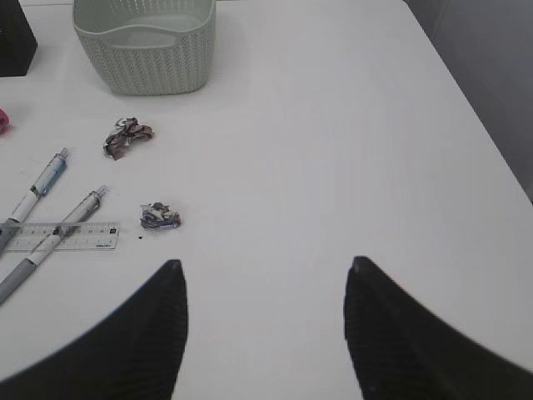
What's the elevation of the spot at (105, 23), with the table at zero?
about 1.3 in
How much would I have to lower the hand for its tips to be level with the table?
about 8.9 in
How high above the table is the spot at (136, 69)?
about 1.9 in
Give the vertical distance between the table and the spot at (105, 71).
about 1.6 in
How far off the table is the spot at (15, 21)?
about 2.0 in
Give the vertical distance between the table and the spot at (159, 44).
about 3.1 in
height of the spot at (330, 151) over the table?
about 0.0 in
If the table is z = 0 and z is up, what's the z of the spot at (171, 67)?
about 1.9 in
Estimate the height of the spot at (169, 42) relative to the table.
about 3.2 in
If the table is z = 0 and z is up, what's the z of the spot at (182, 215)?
about 0.0 in
